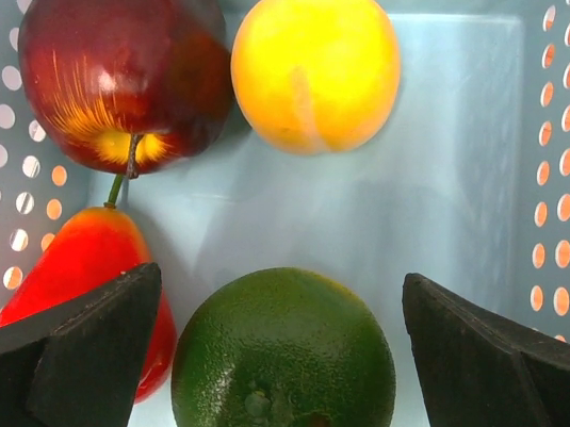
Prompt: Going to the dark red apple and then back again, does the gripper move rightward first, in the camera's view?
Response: no

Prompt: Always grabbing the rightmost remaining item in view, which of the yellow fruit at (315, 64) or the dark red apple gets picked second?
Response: the dark red apple

